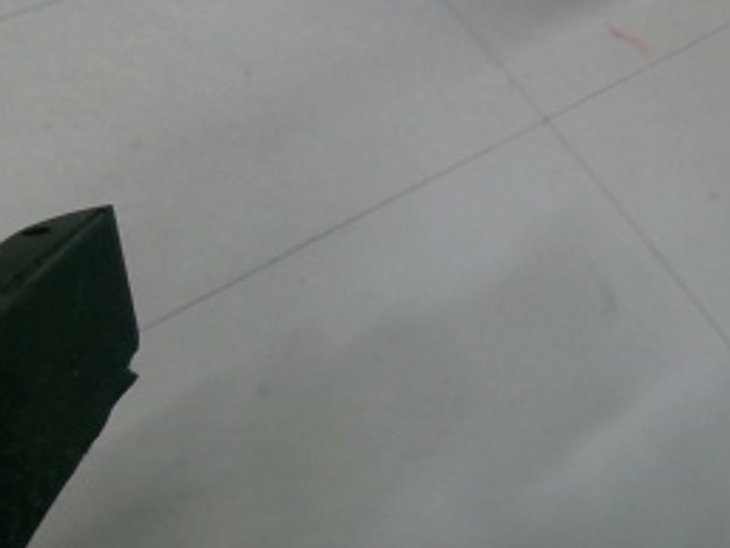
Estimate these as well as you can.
Input: At what distance from the camera does the spot at pixel 132,509 appear? Report lengths in inches. No need to be exact. Just the number.
Output: 5
Input: The spot at pixel 205,171 is how far from the camera? Report lengths in inches. No need to be exact. Just the number.
Output: 6
Input: I'm checking: the spot at pixel 555,393 further than 2.6 inches from the camera? Yes or no?
Output: Yes
Input: Which is farther from the spot the photo was taken from, the spot at pixel 629,163 or the spot at pixel 379,316?
Output: spot at pixel 629,163
Input: Check whether the distance from the camera to the spot at pixel 109,83 exceeds 14 inches. Yes or no?
Output: No
